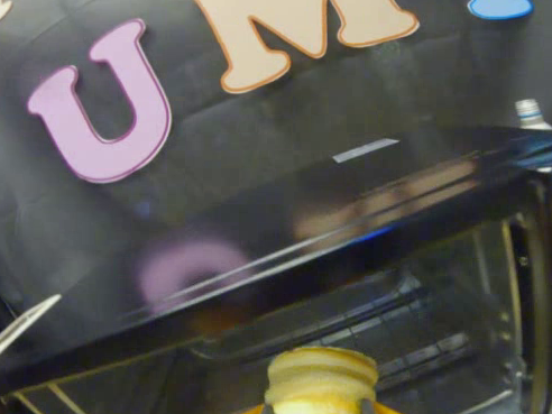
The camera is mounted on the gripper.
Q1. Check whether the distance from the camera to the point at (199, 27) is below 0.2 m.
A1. No.

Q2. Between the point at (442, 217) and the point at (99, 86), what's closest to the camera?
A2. The point at (442, 217).

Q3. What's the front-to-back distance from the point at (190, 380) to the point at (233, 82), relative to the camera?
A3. Roughly 0.297 m.

